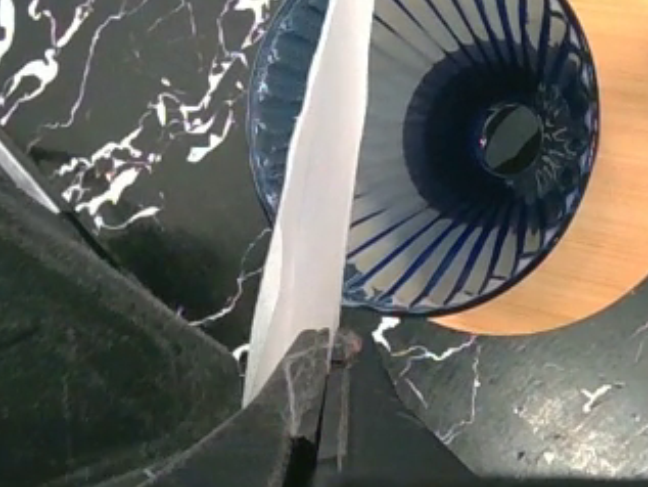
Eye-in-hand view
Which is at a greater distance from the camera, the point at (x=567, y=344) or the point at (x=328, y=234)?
the point at (x=567, y=344)
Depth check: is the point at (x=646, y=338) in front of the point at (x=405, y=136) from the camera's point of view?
no
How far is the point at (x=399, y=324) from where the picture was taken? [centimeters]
roughly 42.9 cm
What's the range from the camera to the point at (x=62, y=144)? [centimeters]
roughly 51.6 cm
